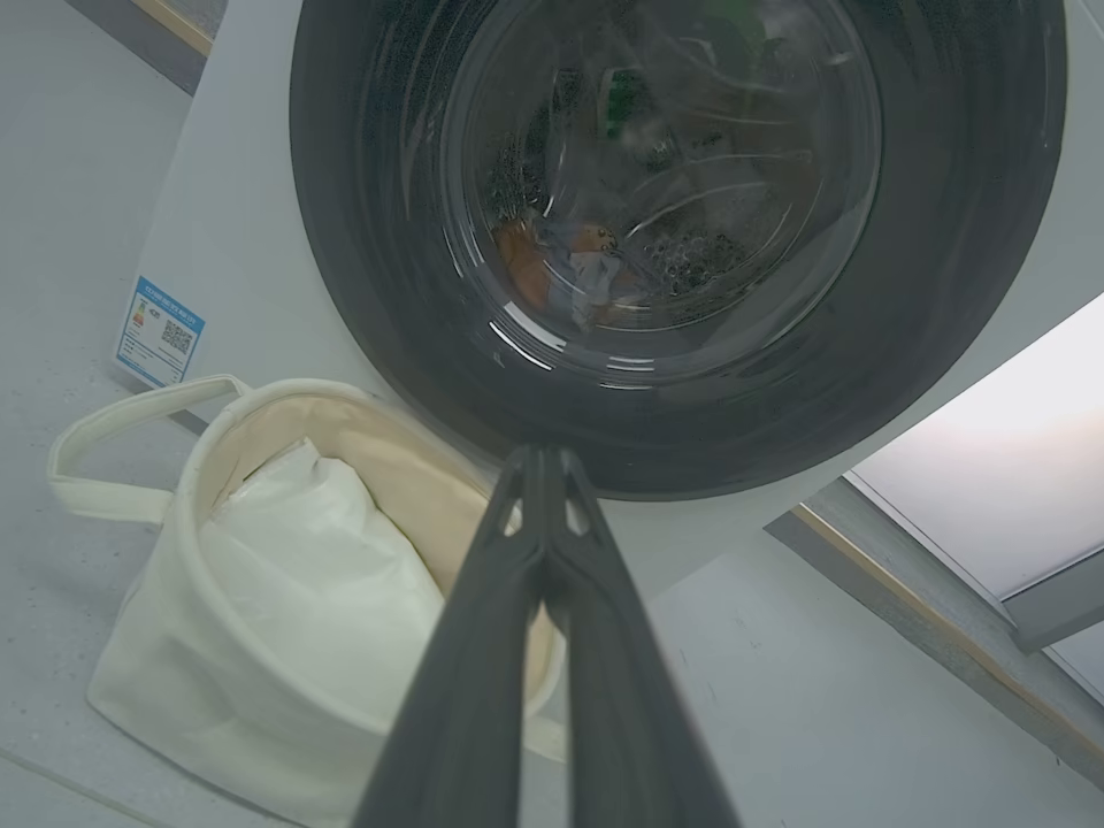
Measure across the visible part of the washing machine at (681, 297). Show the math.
Real span ≈ 79.6 cm
Endpoints: (131, 297), (1094, 297)
Apparent span = 1094 - 131 = 963 px
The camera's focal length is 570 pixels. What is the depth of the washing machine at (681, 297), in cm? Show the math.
Depth = focal length · real span / apparent span = 570 · 79.6 / 963 = 47.1 cm
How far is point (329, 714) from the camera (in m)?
0.307
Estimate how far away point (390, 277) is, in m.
0.431
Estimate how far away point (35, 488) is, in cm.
48.0
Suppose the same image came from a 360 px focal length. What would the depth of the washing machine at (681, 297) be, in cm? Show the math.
Depth = focal length · real span / apparent span = 360 · 79.6 / 963 = 29.8 cm
